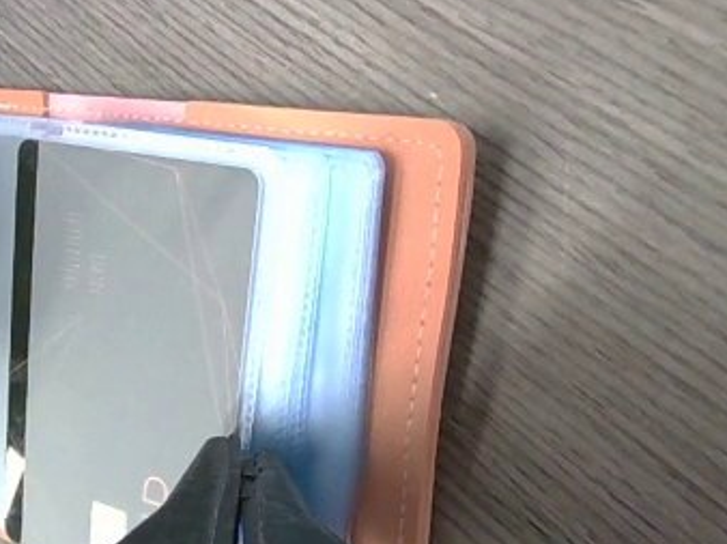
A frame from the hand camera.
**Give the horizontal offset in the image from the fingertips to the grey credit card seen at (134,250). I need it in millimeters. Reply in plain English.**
The lateral offset of the grey credit card seen at (134,250) from the gripper fingertips is 20 mm left.

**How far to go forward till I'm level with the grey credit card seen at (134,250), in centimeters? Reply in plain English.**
The fingertips would draw even with the grey credit card seen at (134,250) after a forward move of 3.4 cm.

